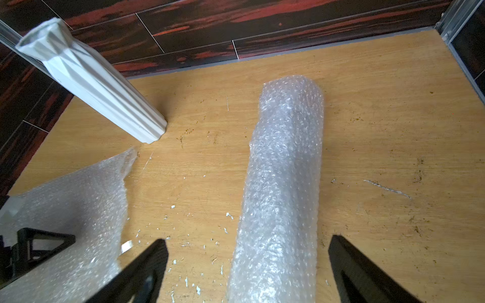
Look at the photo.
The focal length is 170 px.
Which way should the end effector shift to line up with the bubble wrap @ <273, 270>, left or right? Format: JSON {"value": "right"}
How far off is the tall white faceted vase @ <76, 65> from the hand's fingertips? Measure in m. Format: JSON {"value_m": 0.359}
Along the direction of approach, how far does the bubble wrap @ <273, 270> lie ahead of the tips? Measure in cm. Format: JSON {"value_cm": 4.3}
